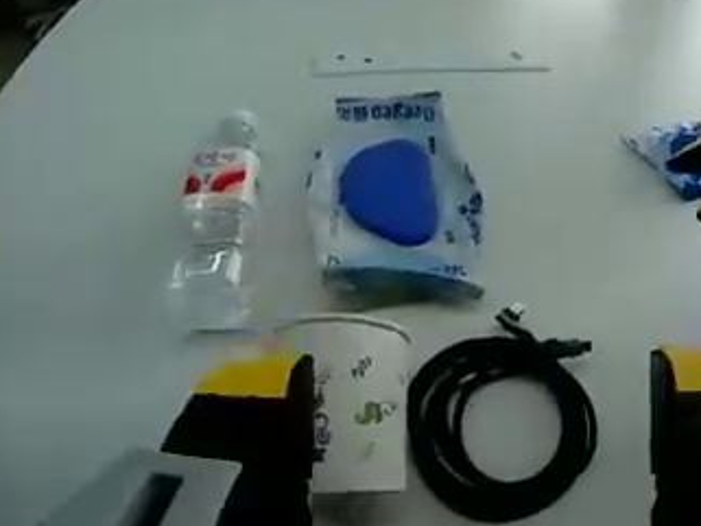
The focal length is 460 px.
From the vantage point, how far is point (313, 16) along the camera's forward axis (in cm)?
58.2

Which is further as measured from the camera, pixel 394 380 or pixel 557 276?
pixel 557 276

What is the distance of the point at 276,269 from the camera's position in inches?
12.37

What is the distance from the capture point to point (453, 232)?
1.065 ft

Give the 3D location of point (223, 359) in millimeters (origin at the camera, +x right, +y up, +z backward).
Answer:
(-79, -61, -273)

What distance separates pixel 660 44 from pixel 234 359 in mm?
807

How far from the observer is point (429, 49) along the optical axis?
52.5 centimetres

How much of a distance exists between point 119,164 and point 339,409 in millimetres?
310

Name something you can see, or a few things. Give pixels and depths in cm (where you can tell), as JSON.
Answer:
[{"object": "tipped paper cup", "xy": [354, 398], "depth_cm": 19.8}, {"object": "white table", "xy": [99, 291], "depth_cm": 29.8}, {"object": "coiled black cable", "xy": [501, 422]}]

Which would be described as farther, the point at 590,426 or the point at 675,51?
the point at 675,51

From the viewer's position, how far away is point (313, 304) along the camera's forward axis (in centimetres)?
29.7

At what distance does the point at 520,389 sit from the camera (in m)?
0.255

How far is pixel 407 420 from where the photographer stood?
0.241 m

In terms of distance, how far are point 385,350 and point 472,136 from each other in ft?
0.886

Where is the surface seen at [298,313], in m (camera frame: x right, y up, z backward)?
(-0.034, -0.032, -0.293)

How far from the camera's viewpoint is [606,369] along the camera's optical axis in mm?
257

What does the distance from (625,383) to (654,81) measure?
0.486 metres
